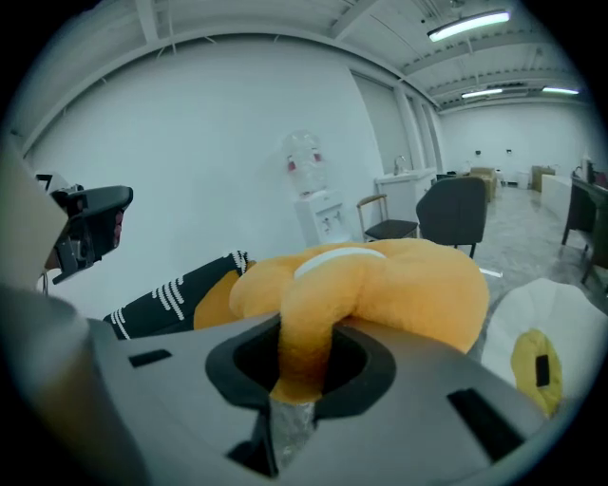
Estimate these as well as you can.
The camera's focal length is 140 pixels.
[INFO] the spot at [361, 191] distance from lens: 1492mm
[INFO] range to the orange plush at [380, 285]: 83mm
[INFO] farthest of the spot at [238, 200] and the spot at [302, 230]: the spot at [302, 230]
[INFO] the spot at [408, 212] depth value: 1399mm
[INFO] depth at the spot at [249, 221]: 1045mm
